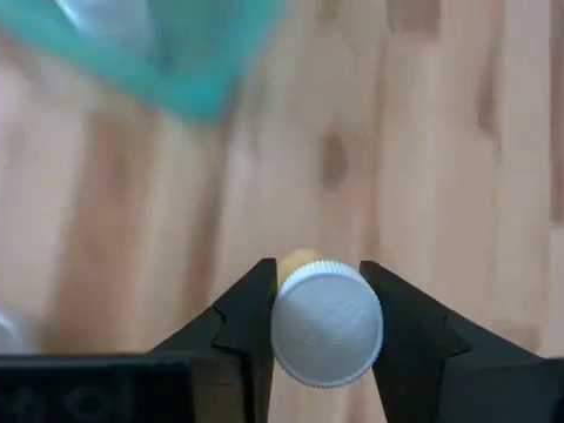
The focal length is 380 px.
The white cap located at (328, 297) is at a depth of 3 inches.
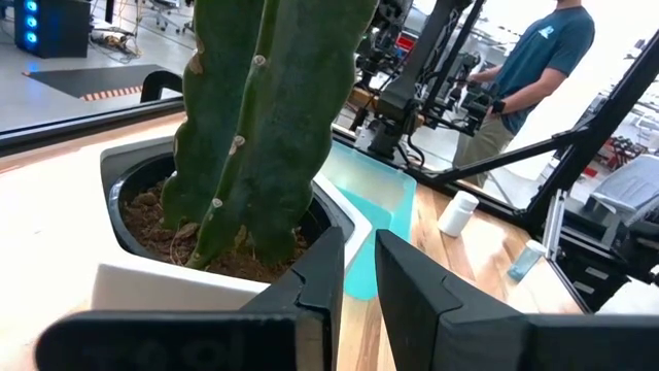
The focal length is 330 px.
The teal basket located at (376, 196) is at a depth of 24 inches.
